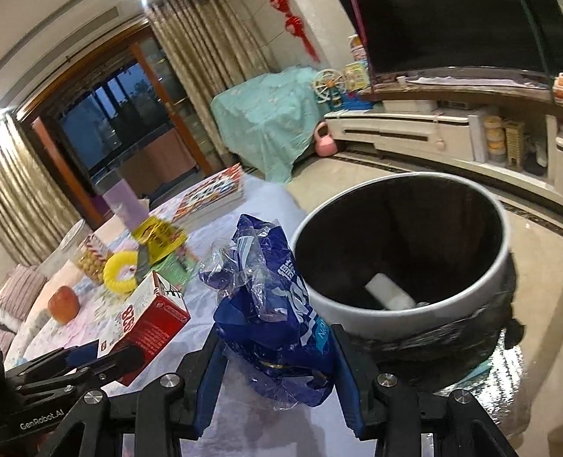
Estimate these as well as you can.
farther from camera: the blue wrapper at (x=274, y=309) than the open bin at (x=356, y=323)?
No
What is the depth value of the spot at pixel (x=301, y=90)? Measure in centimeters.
The depth is 180.4 centimeters.
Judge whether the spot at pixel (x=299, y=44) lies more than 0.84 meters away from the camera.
Yes
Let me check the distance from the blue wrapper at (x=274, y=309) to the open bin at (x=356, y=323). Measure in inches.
They're about 3.6 inches apart.
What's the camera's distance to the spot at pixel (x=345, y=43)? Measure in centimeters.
It's roughly 156.6 centimeters from the lens.
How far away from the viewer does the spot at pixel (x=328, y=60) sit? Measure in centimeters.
Depth: 175.0 centimeters.
